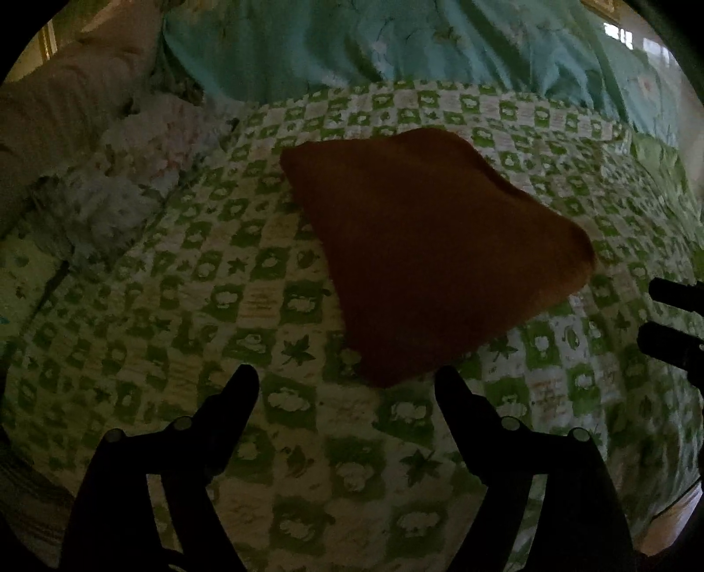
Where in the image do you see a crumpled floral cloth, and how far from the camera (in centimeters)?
[131,175], 30.3 centimeters

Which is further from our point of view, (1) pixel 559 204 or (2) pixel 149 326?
(1) pixel 559 204

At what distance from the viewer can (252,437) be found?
16.9 centimetres

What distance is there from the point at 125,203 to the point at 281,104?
34.5 cm

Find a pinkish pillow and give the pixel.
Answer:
[66,101]

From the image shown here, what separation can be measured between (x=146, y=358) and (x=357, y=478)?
0.230 metres

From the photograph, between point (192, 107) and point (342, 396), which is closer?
point (342, 396)

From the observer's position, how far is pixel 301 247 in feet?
0.914

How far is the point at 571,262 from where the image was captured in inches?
7.44

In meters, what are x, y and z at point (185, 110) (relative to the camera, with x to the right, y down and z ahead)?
(-0.311, -0.357, 0.364)

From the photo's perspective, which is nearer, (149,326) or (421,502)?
(421,502)

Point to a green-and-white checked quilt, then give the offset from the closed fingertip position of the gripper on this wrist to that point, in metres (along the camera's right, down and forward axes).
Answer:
[273,303], offset (-0.067, -0.028, 0.112)

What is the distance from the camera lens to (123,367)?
21.4 centimetres

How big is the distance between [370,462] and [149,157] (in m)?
0.509

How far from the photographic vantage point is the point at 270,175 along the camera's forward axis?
0.362 metres

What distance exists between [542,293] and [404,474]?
17.5 cm

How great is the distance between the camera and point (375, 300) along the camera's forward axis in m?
0.195

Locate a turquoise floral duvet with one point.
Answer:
(352,44)

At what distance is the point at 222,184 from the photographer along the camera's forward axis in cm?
37.3

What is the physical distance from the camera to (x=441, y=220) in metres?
0.226

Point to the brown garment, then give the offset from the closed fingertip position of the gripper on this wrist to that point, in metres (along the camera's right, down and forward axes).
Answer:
(431, 255), offset (0.068, -0.067, 0.077)

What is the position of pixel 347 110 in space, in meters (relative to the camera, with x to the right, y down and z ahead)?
(0.001, -0.324, 0.396)
